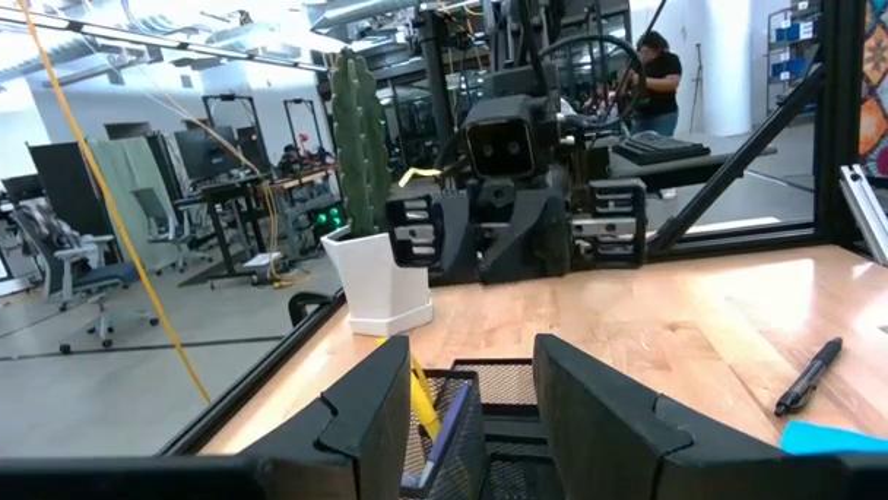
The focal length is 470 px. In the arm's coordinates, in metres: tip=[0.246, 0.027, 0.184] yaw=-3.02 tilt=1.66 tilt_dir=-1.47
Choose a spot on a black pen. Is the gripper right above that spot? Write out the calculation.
Black pen: pixel (795, 396)
Where the gripper would land: below the picture
Error right in the picture ≈ 0.243 m
Error up in the picture ≈ 0.220 m
Picture right, in the arm's axes = (cos(yaw), sin(yaw)) = (cos(-3.02), sin(-3.02)) = (-0.993, -0.121)
Picture up, in the arm's axes = (-sin(yaw), cos(yaw)) = (0.121, -0.993)
Move = error right * picture right + error up * picture up = 0.243 * (-0.993, -0.121) + 0.220 * (0.121, -0.993) = (-0.215, -0.248) m
New position = tip + move = (0.246, 0.027) + (-0.215, -0.248) = (0.031, -0.221) m
Distance to move = sqrt((-0.215)^2 + (-0.248)^2) = 0.328 m
Lined up (within 0.02 m)? 0.328 >= 0.02, so no
